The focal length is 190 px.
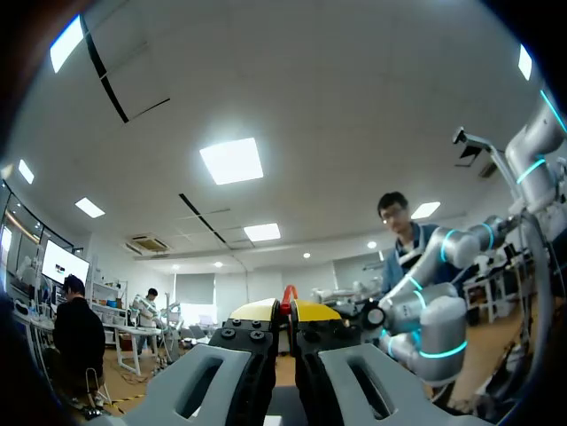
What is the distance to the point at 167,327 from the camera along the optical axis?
2054mm

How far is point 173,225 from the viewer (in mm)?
2893

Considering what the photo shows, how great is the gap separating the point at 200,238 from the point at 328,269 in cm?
363.1

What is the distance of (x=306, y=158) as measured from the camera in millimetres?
2028

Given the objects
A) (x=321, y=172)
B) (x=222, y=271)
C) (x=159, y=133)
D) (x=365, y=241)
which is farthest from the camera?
(x=222, y=271)

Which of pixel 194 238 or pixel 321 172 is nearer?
pixel 321 172

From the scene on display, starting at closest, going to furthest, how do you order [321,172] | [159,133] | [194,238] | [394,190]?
[159,133] < [321,172] < [394,190] < [194,238]

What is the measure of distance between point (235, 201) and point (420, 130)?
8.628 feet

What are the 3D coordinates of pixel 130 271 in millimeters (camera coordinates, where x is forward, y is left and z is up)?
(3696, 4353, -1432)

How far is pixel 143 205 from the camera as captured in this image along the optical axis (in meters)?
2.250

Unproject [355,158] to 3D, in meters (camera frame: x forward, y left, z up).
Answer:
(2.083, -0.820, 0.736)

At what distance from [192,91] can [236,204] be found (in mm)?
1726

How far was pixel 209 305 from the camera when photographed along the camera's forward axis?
5009 millimetres

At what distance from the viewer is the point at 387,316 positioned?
31.5 centimetres

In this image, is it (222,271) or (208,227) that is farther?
(222,271)

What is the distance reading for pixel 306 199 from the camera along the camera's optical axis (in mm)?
2757

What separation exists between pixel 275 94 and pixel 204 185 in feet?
4.657

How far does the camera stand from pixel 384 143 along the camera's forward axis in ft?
6.128

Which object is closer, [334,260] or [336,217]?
[336,217]

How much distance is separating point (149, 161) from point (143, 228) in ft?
6.131

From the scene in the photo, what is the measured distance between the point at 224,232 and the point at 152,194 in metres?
1.558

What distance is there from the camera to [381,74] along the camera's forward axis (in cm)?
110.0

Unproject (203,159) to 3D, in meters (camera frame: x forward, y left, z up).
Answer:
(1.757, 0.884, 0.629)
